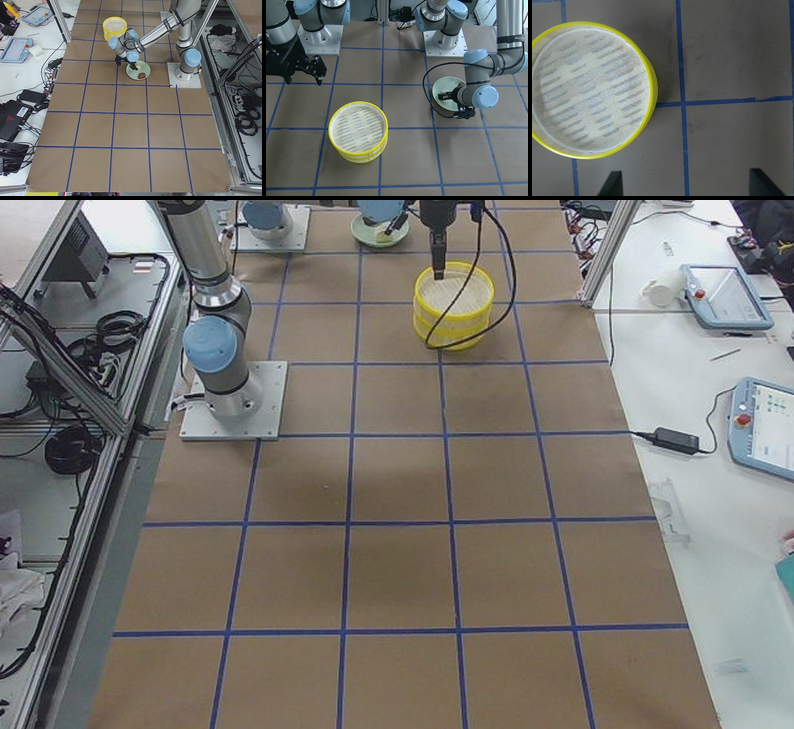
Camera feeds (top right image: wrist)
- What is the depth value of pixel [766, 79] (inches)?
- Close to 17.0 inches.
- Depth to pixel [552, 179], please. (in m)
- Estimated at 0.468 meters.
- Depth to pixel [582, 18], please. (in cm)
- Approximately 44.0 centimeters.
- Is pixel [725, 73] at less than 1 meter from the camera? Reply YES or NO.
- YES.
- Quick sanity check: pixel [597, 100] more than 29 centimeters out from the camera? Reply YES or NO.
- YES.
